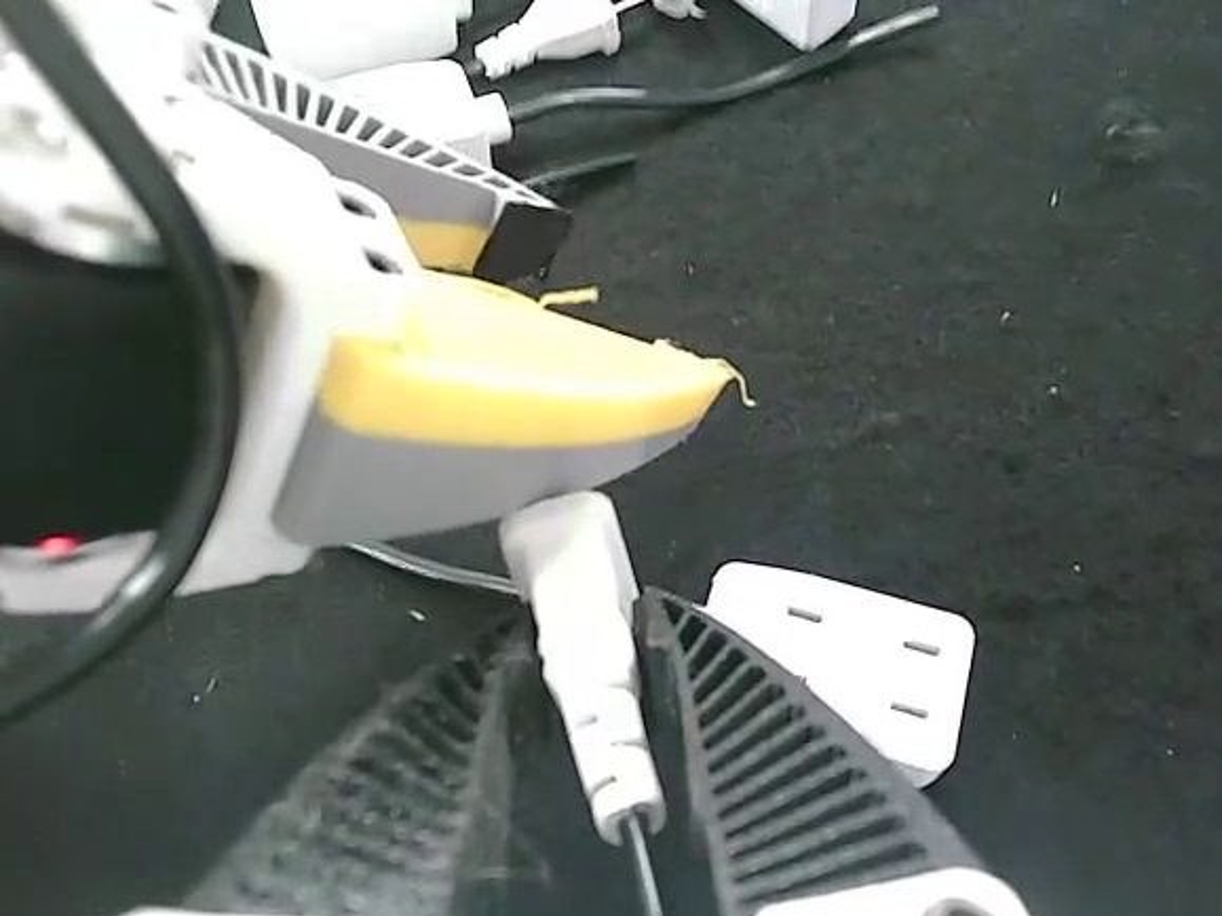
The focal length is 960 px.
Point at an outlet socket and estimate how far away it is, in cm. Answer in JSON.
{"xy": [855, 661], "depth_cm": 17.4}
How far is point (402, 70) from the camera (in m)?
0.246
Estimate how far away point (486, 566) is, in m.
0.206
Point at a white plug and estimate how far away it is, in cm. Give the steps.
Location: (566, 554)
Edge pixels: (549, 501), (654, 824)
Size in pixels = √((654 - 549)² + (824 - 501)²) = 340 px
Actual size ≈ 4.2 cm
Distance from the camera = focal length · actual size / size in pixels = 960 · 4.2 / 340 = 11.9 cm
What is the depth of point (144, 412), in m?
0.089
